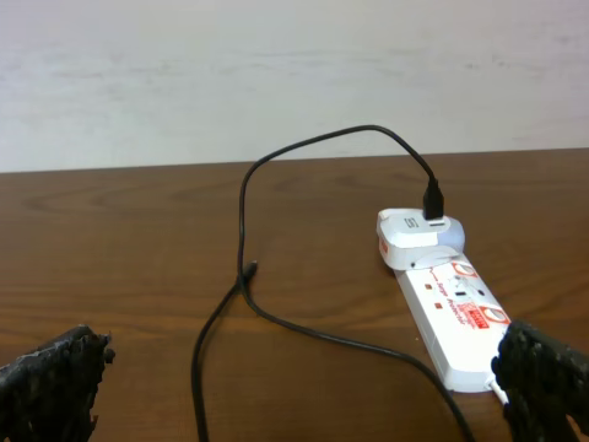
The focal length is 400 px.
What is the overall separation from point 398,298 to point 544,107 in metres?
0.452

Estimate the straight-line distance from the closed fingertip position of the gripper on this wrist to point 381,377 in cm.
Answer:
21.8

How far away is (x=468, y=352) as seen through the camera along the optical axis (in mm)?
272

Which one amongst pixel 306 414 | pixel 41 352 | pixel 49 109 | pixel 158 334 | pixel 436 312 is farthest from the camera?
pixel 49 109

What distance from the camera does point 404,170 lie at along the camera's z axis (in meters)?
0.587

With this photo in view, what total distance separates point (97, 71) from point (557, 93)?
670 millimetres

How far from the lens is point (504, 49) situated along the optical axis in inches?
21.97

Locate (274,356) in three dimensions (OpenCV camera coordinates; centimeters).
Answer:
(-1.6, 10.4, 30.7)

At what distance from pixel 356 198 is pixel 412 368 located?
0.263 metres

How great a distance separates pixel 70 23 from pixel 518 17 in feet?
1.961

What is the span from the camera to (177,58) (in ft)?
1.775

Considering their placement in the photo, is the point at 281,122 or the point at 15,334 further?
the point at 281,122

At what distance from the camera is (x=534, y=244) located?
16.52 inches

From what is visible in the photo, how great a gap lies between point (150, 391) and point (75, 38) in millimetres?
474

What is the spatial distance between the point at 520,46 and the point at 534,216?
0.260 meters

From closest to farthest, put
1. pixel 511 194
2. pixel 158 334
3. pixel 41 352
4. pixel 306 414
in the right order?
pixel 41 352, pixel 306 414, pixel 158 334, pixel 511 194

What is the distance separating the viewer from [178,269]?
40.1 centimetres

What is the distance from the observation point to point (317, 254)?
1.367ft

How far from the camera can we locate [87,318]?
0.345 metres

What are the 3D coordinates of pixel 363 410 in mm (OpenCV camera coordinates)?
(46, 127, 266)

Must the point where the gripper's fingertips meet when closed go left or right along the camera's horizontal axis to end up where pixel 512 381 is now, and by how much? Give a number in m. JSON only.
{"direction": "right", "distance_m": 0.048}

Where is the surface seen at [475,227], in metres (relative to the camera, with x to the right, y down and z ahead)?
(0.205, 0.008, 0.450)

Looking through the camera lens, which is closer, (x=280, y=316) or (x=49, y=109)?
(x=280, y=316)

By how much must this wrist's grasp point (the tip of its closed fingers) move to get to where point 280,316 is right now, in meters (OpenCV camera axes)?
(-0.011, 0.047, 0.248)

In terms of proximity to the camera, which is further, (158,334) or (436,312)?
(158,334)

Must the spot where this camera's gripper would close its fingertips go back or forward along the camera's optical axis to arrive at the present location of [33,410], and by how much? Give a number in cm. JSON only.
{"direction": "back", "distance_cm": 2.1}

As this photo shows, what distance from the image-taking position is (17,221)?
491mm
